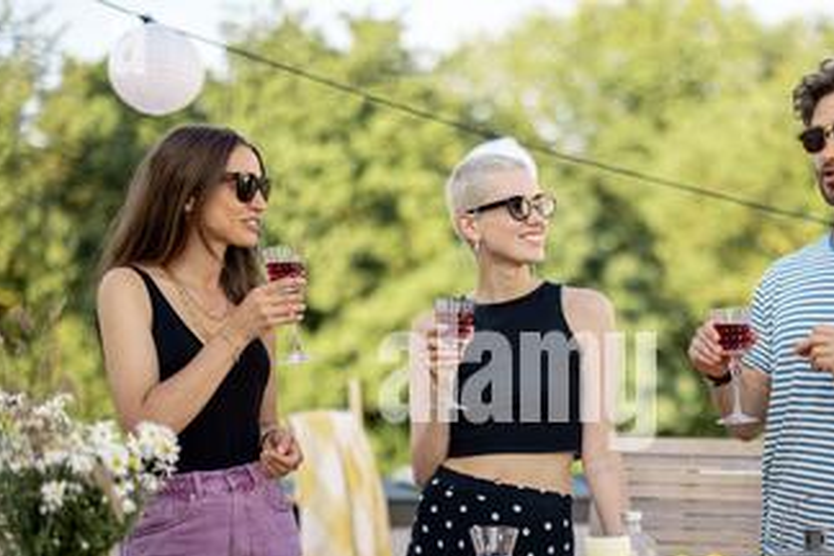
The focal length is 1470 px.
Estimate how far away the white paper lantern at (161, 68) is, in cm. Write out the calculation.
Endpoints: (107, 68), (204, 68)
Physical size: about 30.1 cm
Size in pixels = 204 - 107 = 97 px
Depth = focal length * physical size / size in pixels = 1470 * 30.1 / 97 = 456.2 cm
